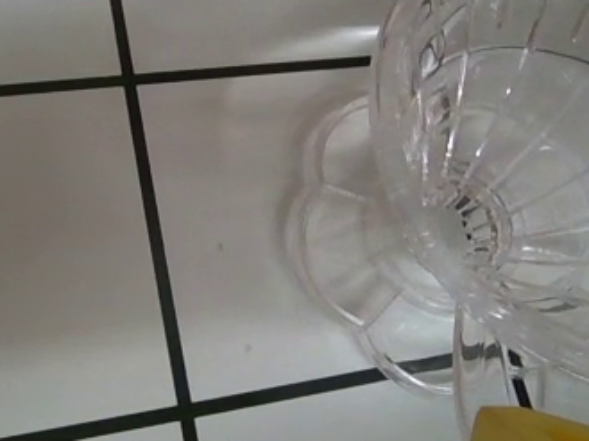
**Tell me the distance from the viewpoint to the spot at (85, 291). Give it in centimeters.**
19.2 cm.

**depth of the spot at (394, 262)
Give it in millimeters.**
223 mm.

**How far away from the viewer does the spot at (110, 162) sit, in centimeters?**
20.5 cm.

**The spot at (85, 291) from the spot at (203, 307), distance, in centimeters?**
3.3 cm.

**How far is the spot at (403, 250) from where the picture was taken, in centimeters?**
22.5 cm.

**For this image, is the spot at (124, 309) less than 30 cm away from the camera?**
Yes.

